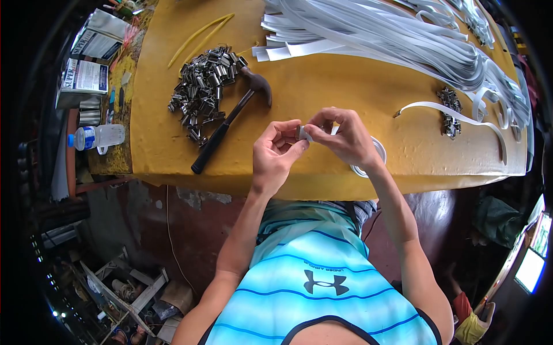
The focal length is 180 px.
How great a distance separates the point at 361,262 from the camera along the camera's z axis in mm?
320

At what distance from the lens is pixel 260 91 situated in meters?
0.315

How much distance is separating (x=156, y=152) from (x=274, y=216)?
1.189 feet

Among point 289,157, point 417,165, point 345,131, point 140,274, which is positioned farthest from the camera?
point 140,274

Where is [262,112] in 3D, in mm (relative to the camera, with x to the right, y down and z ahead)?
(-48, -121, 341)

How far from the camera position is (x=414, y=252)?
260 millimetres

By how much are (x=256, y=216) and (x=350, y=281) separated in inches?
8.32

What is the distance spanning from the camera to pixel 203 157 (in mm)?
350

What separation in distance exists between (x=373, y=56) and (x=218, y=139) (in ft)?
1.263

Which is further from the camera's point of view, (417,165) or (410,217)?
(417,165)

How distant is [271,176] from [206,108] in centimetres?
20.9

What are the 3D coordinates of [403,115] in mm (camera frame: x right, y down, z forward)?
(267, -131, 324)

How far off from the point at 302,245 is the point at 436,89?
0.519m

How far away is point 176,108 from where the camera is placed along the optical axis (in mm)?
339

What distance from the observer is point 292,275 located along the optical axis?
254 millimetres

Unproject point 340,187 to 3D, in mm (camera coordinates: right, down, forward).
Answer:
(123, 32, 394)

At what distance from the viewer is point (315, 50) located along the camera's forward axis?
289 mm

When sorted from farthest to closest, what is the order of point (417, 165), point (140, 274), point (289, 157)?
point (140, 274)
point (417, 165)
point (289, 157)

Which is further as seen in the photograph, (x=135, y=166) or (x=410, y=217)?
(x=135, y=166)

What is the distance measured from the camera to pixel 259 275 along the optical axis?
0.262 meters

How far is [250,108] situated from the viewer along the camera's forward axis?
33.7 cm

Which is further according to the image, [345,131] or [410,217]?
[410,217]

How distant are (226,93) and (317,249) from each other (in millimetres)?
374
